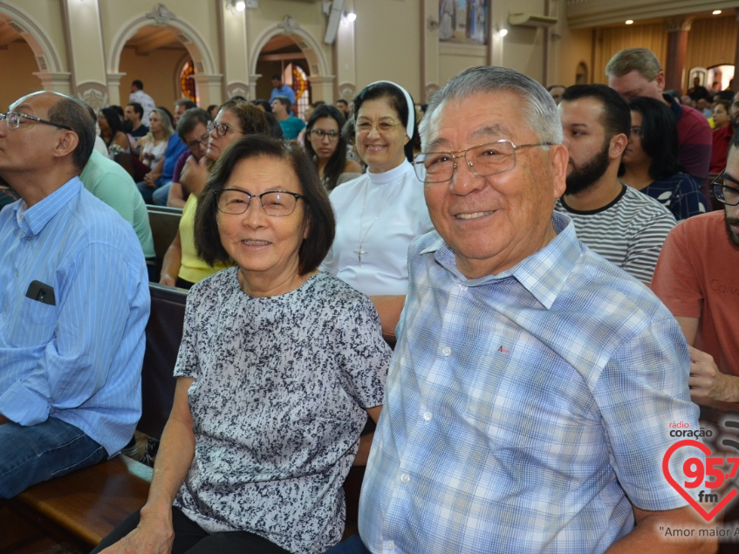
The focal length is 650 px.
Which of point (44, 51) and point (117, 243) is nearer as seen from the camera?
point (117, 243)

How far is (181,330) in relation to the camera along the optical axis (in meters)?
2.32

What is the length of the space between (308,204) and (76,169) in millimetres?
1118

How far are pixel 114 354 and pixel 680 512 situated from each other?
1.80 metres

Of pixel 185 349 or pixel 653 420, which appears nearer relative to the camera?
pixel 653 420

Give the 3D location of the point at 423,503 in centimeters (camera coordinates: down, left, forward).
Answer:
(46, -11, 132)

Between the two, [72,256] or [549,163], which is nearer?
[549,163]

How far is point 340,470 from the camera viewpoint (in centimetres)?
165

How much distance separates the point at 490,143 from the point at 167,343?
1.53 m

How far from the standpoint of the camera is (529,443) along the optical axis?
1235mm

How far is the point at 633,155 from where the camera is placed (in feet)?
10.9

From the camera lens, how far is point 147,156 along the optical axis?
310 inches

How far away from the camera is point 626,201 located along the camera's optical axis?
2522mm

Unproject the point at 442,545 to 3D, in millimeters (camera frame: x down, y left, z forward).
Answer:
(526, -143, 1281)

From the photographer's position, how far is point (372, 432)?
184 centimetres

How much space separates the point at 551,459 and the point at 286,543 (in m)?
0.69

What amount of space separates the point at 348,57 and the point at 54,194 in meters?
14.5

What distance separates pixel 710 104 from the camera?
12.7 m

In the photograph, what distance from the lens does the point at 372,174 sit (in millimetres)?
2879

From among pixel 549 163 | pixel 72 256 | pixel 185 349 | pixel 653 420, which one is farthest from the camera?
pixel 72 256

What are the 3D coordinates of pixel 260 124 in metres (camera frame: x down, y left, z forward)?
(-0.81, 0.58, 3.49)

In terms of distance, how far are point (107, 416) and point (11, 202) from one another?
3.63 feet

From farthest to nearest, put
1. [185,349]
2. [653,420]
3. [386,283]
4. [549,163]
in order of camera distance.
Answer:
[386,283] → [185,349] → [549,163] → [653,420]
